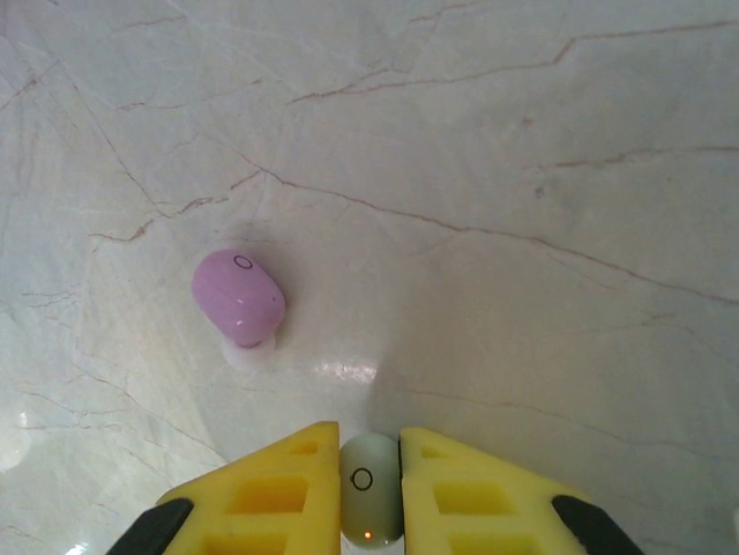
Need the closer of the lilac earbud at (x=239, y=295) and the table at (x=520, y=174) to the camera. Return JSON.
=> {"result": "table"}
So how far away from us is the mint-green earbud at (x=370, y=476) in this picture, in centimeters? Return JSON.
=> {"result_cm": 8.5}
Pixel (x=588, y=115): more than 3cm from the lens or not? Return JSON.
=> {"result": true}
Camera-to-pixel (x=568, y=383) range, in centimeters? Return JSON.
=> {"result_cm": 7.7}
